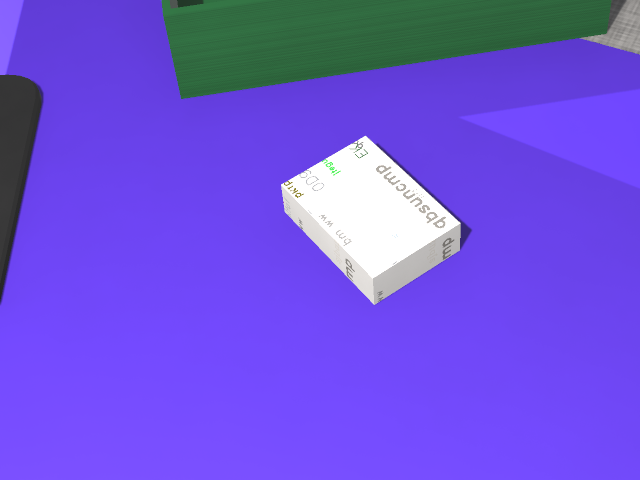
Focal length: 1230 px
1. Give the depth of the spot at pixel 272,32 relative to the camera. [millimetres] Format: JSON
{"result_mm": 813}
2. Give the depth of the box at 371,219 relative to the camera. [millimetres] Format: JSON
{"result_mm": 732}
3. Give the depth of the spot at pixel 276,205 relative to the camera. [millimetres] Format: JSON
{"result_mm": 780}
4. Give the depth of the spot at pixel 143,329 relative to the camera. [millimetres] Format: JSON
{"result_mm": 726}
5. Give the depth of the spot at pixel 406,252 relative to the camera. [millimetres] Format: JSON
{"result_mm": 714}
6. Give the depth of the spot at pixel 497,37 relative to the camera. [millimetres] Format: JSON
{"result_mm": 846}
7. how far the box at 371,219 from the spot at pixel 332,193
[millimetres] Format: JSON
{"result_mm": 32}
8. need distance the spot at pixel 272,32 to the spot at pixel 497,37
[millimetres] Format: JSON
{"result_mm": 157}
